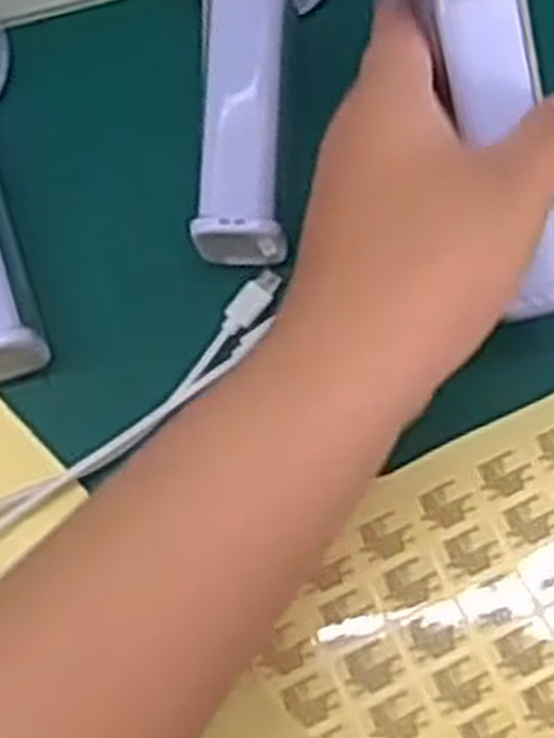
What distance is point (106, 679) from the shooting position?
0.864ft

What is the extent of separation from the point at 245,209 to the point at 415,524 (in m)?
0.115

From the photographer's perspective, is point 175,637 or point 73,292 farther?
point 73,292

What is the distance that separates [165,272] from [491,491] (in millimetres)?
162

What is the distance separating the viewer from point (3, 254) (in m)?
0.389

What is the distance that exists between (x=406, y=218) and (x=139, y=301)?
188mm

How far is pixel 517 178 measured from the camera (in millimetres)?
305

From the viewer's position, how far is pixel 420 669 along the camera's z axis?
36.2cm

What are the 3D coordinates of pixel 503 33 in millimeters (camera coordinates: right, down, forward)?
(67, -99, 340)

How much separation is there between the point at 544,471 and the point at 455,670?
0.069 metres

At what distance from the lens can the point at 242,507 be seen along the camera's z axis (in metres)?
0.281

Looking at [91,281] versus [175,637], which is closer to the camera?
[175,637]

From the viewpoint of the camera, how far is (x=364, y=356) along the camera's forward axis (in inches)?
11.39

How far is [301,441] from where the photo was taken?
28.7 cm

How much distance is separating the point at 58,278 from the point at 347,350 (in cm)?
19.1

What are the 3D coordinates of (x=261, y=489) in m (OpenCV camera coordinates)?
(-0.003, 0.029, 0.283)

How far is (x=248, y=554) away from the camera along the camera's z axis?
0.281m

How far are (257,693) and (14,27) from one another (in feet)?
0.834

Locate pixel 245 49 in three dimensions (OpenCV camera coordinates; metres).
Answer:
(-0.010, -0.106, 0.390)

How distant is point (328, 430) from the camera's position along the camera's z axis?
0.289 metres
